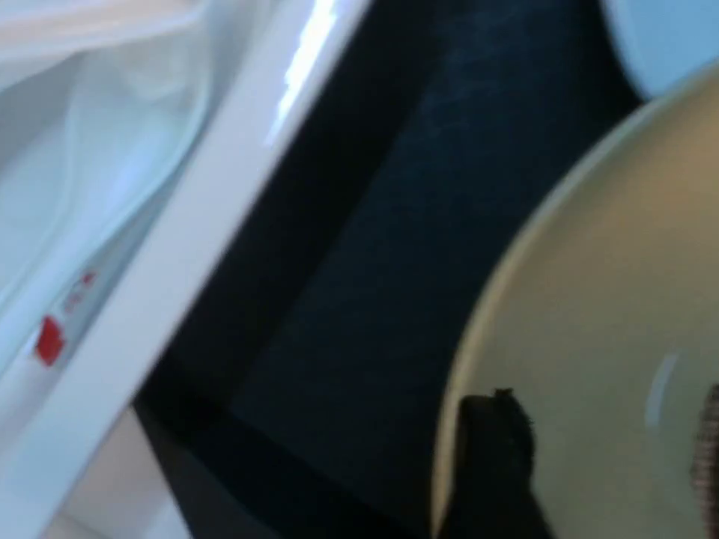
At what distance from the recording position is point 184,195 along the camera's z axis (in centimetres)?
12.7

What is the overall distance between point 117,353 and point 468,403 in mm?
68

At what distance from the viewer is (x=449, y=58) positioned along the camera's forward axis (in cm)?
21.1

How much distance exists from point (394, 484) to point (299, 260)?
3.24 inches

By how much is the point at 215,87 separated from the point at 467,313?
104mm

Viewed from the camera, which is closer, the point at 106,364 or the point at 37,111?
the point at 106,364

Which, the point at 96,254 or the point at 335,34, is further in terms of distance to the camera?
the point at 96,254

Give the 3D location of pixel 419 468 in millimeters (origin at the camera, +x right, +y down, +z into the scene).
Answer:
(20, 67, 226)

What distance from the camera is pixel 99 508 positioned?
0.232 m

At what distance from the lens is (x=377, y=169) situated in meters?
0.216

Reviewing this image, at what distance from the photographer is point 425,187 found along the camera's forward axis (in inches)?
8.49

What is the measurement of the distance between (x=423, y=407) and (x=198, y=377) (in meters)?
0.076

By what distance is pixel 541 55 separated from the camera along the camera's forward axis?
0.686 feet

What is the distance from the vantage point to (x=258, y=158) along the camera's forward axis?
0.125m

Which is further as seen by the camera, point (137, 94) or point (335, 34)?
point (137, 94)

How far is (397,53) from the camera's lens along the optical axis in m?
0.211

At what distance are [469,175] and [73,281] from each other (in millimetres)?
125

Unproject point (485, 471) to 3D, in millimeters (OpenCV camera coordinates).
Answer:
(17, 27, 89)

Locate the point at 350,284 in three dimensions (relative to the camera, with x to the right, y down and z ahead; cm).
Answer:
(-0.3, 0.5, 22.1)

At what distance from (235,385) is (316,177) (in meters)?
0.075

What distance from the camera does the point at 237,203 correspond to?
0.127 meters
